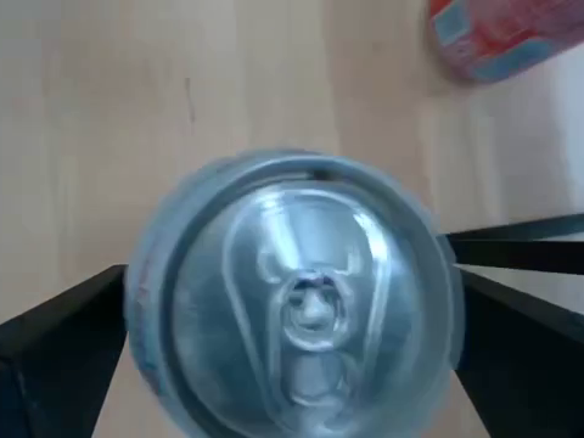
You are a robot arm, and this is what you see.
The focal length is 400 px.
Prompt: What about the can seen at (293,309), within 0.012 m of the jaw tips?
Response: No

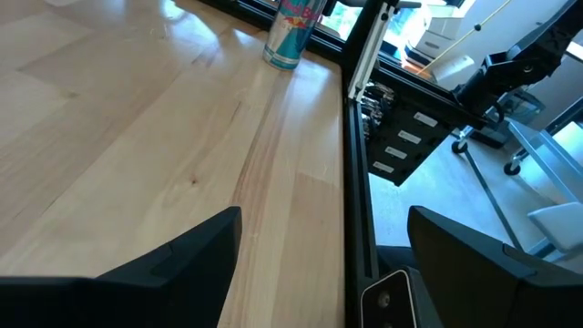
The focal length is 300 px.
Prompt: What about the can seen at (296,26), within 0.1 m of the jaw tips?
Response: No

